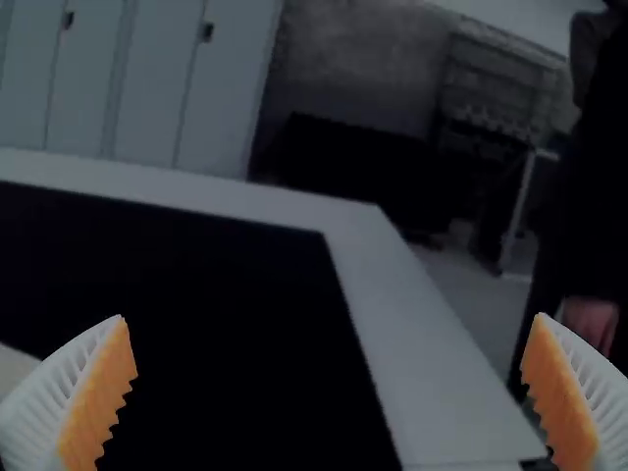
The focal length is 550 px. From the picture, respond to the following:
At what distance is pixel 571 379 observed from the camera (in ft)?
0.33

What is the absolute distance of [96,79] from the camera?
119.21 inches

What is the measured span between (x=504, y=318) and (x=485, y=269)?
664mm

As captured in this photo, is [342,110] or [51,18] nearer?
[51,18]

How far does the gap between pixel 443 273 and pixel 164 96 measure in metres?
2.00

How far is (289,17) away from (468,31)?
4.359 ft

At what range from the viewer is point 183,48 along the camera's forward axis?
10.039ft

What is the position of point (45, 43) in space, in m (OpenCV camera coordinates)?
(-1.785, -1.309, 2.835)

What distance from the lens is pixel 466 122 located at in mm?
3704

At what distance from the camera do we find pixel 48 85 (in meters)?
2.97

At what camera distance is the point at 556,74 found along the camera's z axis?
371.1 centimetres

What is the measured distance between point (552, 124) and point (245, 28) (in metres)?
2.45

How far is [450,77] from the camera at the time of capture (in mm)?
3719

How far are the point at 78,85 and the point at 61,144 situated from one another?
0.42 m

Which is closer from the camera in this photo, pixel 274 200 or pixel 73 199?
pixel 73 199

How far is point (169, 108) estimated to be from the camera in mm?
3204

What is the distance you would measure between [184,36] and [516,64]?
8.100 feet

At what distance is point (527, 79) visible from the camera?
3809mm

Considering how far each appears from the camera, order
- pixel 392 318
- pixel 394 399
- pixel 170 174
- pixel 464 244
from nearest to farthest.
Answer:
pixel 394 399 → pixel 392 318 → pixel 170 174 → pixel 464 244

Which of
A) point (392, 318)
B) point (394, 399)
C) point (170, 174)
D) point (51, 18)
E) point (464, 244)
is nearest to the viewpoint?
point (394, 399)

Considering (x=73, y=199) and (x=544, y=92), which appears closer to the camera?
(x=73, y=199)

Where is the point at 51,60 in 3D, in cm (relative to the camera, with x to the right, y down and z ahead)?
(-174.7, -120.1, 289.8)

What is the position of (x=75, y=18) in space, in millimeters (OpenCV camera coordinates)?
(-1569, -1451, 2819)
